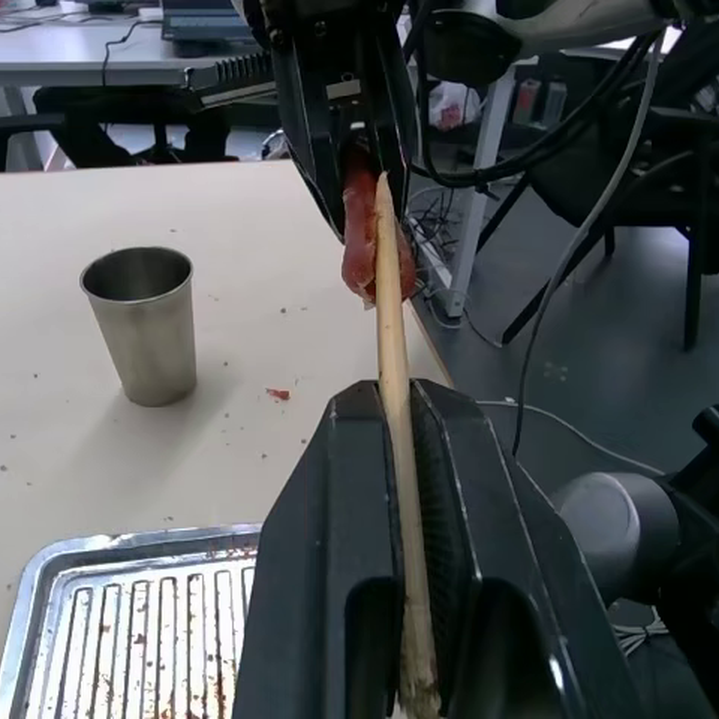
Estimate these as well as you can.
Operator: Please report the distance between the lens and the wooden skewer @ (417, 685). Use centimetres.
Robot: Its depth is about 6.5 cm.
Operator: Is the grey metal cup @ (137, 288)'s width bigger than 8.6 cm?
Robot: No.
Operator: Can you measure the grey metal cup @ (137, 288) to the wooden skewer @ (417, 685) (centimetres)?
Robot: Close to 34.2 cm.
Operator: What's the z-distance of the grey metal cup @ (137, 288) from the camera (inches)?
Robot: It's about 14.4 in away.
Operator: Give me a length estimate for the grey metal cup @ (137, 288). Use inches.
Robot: That's around 3.8 in.
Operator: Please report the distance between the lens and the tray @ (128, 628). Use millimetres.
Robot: That's 249 mm.
